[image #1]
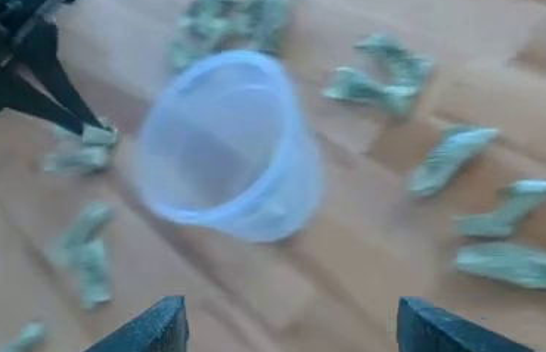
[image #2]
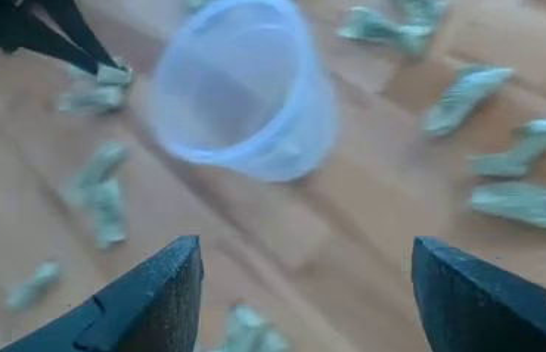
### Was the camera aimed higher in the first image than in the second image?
yes

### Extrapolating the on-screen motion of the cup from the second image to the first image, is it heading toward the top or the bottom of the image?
the bottom

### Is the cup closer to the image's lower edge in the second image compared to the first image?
no

